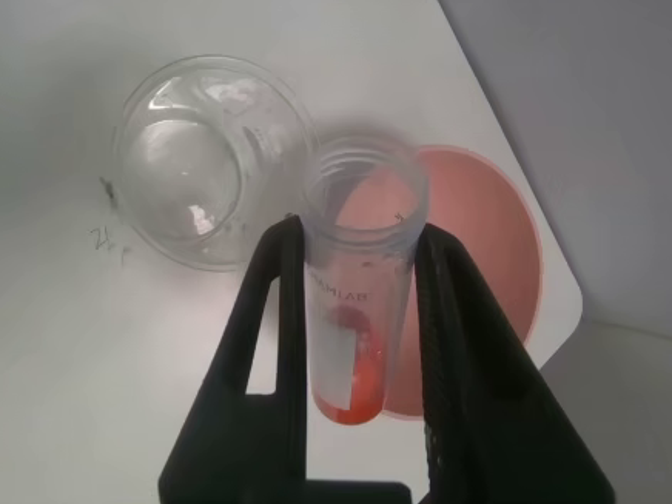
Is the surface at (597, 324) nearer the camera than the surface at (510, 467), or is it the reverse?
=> the surface at (510, 467)
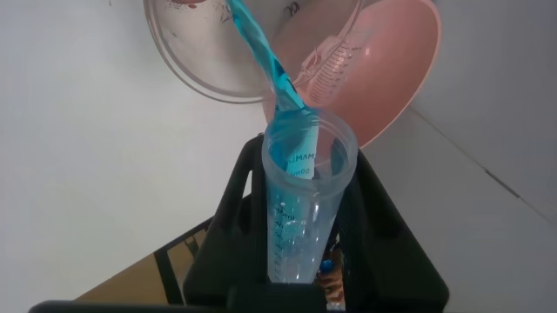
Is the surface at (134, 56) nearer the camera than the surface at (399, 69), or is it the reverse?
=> the surface at (134, 56)
